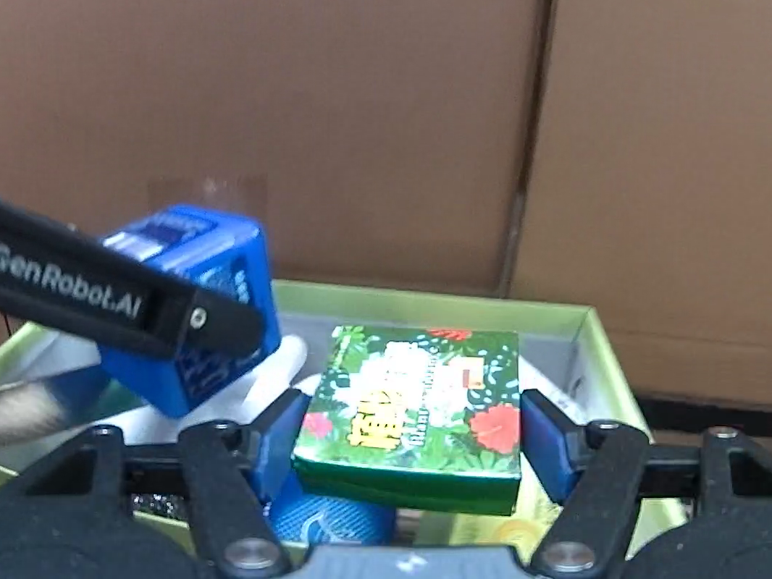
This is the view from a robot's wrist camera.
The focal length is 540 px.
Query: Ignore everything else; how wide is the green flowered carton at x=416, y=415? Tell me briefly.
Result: Around 48 mm, I'd say.
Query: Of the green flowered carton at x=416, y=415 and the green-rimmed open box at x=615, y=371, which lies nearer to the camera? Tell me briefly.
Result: The green flowered carton, I think.
